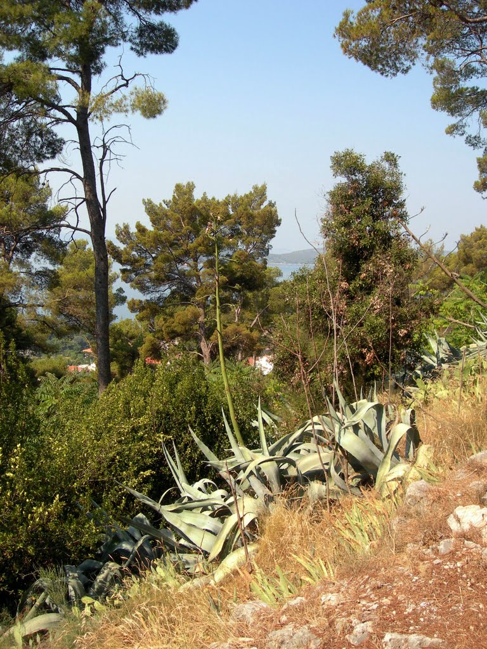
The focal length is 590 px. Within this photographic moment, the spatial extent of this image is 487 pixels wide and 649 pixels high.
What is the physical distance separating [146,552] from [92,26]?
9961 millimetres

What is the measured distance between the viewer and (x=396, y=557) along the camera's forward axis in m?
2.68

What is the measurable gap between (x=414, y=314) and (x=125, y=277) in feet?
66.4

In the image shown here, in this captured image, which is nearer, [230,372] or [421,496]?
[421,496]

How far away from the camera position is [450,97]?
51.7 feet

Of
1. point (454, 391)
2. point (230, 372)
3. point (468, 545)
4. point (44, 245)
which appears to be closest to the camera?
point (468, 545)

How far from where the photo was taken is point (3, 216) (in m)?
17.4

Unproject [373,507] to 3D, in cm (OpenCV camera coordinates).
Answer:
(72, 103, 328)

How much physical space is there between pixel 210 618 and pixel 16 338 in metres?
18.3

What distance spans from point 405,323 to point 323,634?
23.4 feet

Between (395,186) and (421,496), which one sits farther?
(395,186)

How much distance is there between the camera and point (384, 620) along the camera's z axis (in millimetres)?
2264

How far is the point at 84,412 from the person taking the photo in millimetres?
6215

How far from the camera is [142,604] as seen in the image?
9.50 ft

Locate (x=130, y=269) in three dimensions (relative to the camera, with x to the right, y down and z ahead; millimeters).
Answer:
(-5297, -2596, 27453)

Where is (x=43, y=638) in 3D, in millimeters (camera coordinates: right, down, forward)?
(-1049, 1648, 3076)

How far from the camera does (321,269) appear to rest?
9.45 metres

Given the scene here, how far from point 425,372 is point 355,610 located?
5971 millimetres

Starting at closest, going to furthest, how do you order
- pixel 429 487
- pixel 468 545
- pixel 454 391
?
pixel 468 545 → pixel 429 487 → pixel 454 391

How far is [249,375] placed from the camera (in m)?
11.6

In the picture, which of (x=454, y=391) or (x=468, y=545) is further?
(x=454, y=391)

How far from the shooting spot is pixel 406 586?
244cm

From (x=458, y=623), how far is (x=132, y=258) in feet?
86.5
